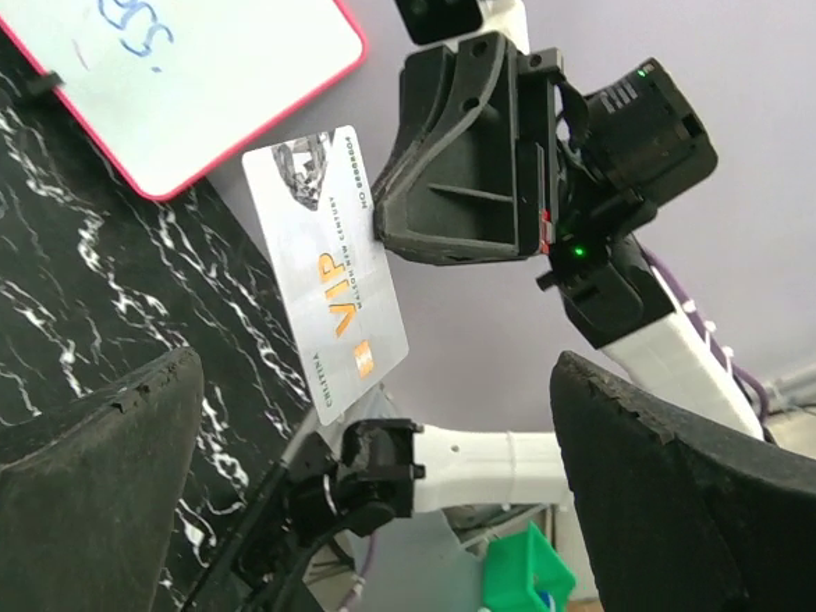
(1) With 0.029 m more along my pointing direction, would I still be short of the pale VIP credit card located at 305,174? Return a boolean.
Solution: true
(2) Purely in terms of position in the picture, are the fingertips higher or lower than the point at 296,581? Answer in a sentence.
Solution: The fingertips are higher in the picture.
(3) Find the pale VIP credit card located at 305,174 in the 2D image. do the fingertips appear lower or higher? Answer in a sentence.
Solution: The fingertips are lower in the 2D image.
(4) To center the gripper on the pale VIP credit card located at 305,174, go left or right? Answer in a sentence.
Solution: Aligning the TCP with the pale VIP credit card located at 305,174 requires a shift to the left.
